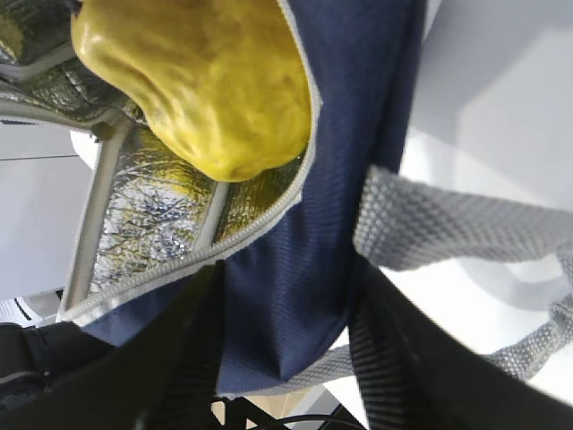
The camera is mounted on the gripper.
depth of pixel (165, 172)

7.8 inches

What is the depth value of pixel (24, 39)?

7.3 inches

Pixel (22, 158): more than 20 inches from the lens or not?

yes

how far apart pixel (487, 388) and pixel (185, 121)

4.7 inches

